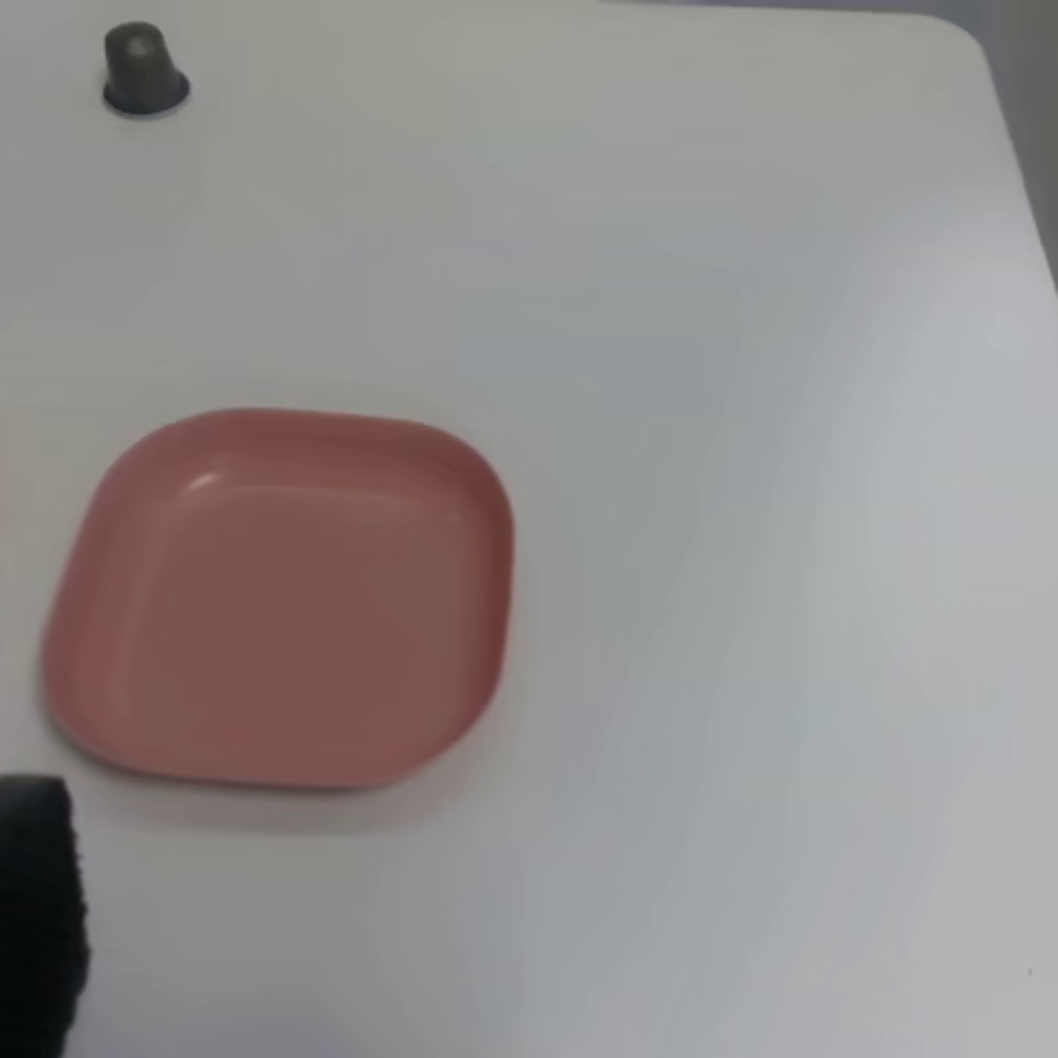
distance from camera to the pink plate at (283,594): 42.9 centimeters.
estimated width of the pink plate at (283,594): 13.5 centimeters.
